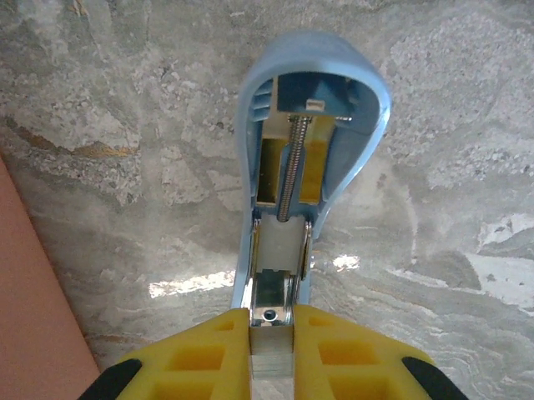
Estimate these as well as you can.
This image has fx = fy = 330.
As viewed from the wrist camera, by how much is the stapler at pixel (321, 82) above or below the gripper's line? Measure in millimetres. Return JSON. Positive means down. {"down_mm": -65}
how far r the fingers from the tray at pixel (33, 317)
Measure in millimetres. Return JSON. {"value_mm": 71}
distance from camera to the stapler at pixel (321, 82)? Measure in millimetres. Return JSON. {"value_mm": 69}
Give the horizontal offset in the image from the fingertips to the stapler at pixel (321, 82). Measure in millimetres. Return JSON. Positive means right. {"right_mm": 10}
